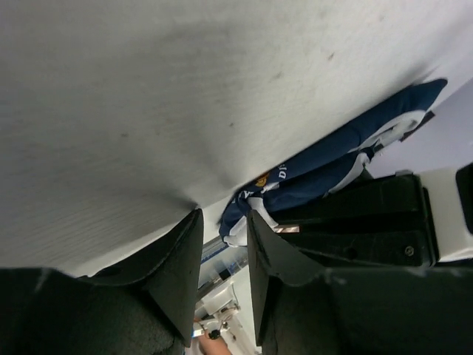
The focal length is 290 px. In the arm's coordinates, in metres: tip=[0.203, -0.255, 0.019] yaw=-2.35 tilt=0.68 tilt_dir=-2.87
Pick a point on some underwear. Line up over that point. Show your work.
Underwear: at (333, 163)
Where the gripper would land: (214, 198)
Offset right in the image ≈ 0.086 m
Offset up in the image ≈ -0.039 m (measured parallel to the ground, though from here the point appears above the landing spot)
Image right, in the arm's axes = (cos(yaw), sin(yaw)) = (cos(-2.35), sin(-2.35)) = (-0.703, -0.711)
Image up, in the arm's axes = (-sin(yaw), cos(yaw)) = (0.711, -0.703)
Move = offset right · image right + offset up · image up = 0.086 · (-0.703, -0.711) + (-0.039) · (0.711, -0.703) = (-0.088, -0.034) m
Goal = tip + move = (0.203, -0.255) + (-0.088, -0.034) = (0.115, -0.289) m
Length of the move = √((-0.088)² + (-0.034)²) = 0.094 m
Lined up to begin with (within 0.02 m)? 0.094 ≥ 0.02, so no
